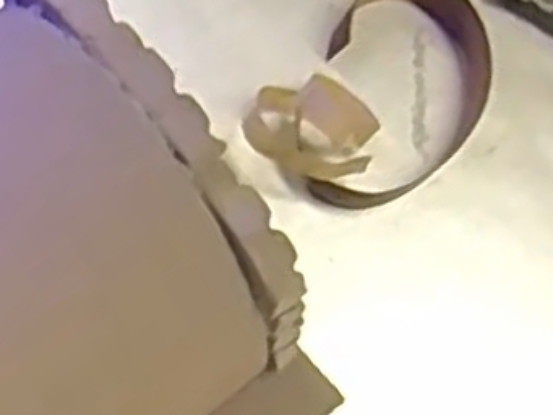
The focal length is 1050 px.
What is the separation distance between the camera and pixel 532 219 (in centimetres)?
34.9

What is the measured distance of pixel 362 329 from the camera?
1.095ft

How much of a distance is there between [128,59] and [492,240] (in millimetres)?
163

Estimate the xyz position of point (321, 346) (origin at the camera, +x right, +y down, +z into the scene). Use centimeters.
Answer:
(1.4, 4.3, 33.0)

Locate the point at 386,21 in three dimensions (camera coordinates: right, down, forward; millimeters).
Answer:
(36, -61, 357)

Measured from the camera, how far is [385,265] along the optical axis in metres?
0.34

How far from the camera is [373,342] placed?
1.094ft

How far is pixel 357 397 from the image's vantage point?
32.8 centimetres

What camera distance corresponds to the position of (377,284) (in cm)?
33.8

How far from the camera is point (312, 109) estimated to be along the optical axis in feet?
1.09

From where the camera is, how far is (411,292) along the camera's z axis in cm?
33.9

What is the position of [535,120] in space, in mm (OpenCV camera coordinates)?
(83, -28, 355)

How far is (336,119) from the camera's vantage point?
332mm
